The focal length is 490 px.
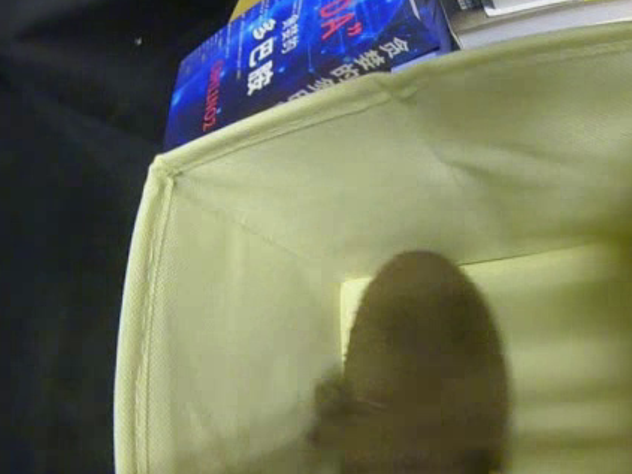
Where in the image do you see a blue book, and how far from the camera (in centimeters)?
(302, 41), 34.4 centimeters

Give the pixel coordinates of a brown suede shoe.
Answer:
(417, 376)

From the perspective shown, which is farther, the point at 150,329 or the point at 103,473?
the point at 103,473

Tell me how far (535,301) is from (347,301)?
10.9 cm

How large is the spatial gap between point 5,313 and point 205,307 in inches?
25.11

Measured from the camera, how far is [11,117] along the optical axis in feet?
2.18

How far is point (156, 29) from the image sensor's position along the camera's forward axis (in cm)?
72.0

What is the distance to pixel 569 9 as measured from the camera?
0.785ft

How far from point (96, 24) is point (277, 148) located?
72.0 centimetres

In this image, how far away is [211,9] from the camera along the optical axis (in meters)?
0.70

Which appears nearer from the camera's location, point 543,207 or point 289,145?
point 289,145

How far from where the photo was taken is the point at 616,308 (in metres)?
0.21

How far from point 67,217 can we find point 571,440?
75.6 centimetres

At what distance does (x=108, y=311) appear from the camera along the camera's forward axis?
2.447ft

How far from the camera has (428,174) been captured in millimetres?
181

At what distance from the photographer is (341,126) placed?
158 mm

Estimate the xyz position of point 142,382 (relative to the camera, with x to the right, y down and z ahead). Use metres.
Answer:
(-0.060, 0.053, 0.151)

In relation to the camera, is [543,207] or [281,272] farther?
[281,272]

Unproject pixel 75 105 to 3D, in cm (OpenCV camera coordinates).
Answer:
(-41.2, -25.9, 73.1)
